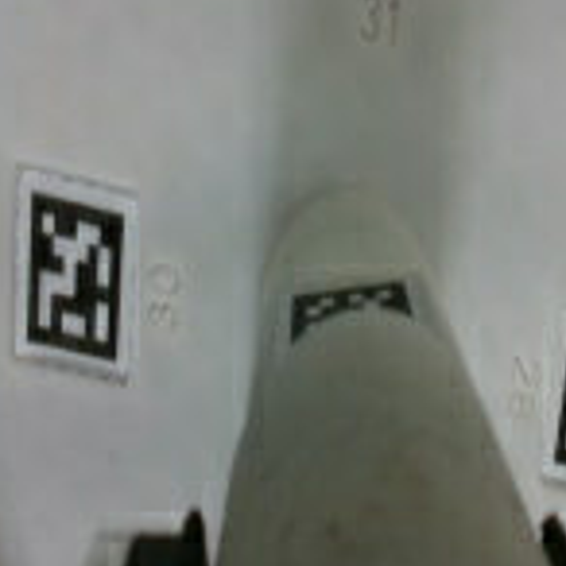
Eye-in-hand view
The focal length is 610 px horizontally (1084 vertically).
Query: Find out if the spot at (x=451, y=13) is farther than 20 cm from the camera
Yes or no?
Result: no
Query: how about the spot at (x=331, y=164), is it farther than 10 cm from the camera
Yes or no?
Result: yes
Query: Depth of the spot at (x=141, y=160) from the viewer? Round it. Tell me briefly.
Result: Approximately 14 cm.
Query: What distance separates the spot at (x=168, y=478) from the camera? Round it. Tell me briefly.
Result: Close to 15 cm.
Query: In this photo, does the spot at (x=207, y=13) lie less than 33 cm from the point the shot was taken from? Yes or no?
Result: yes
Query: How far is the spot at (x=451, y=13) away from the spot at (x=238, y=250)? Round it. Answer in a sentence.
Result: They're about 6 cm apart.
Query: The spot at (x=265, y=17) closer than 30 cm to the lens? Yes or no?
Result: yes
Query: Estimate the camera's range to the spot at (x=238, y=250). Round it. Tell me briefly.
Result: Around 14 cm.
